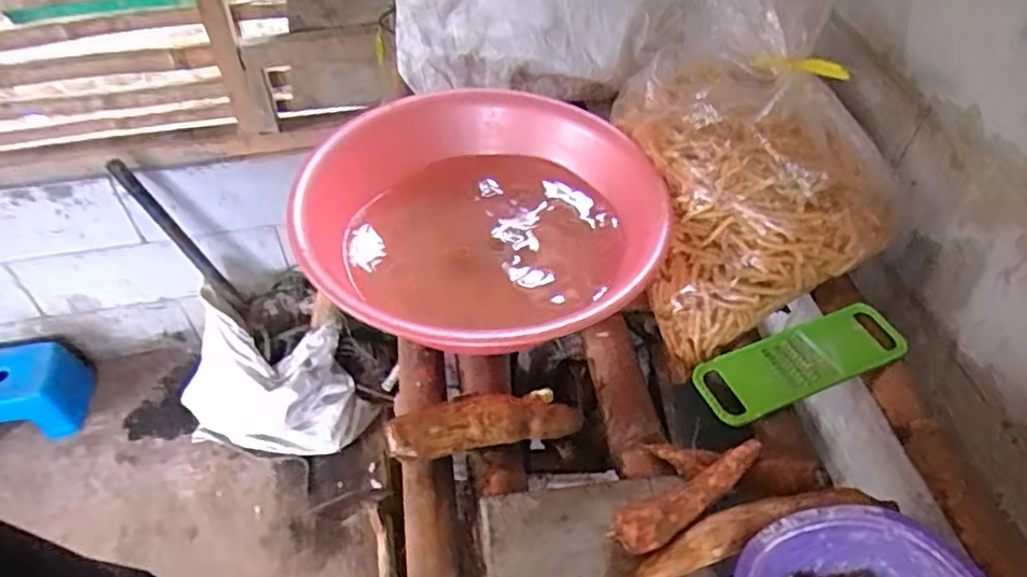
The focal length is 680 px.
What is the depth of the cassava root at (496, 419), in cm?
65.9
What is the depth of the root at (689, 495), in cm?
62.4
